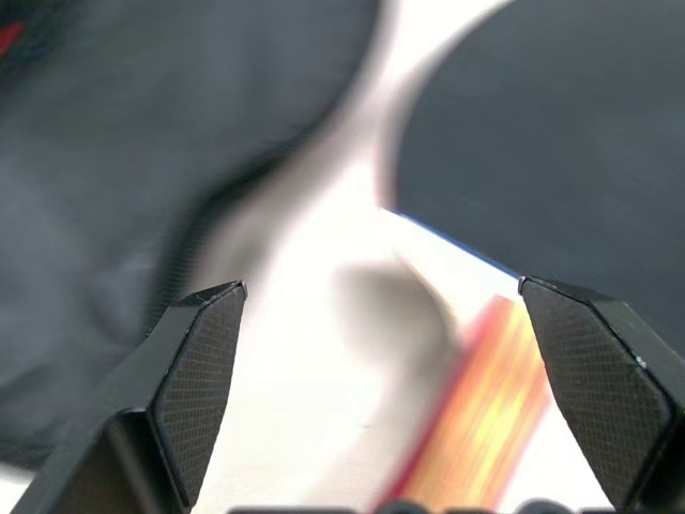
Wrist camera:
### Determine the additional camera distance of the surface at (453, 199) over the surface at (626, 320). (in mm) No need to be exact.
Around 97 millimeters, I think.

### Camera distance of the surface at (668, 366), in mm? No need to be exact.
It's about 64 millimeters away.

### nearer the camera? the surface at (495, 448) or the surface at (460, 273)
Closer: the surface at (495, 448)

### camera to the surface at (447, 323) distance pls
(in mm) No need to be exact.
Looks like 161 millimeters.

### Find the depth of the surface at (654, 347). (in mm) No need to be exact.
The surface at (654, 347) sits about 67 millimeters away.

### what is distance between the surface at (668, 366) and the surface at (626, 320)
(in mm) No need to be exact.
About 12 millimeters, straight-line.

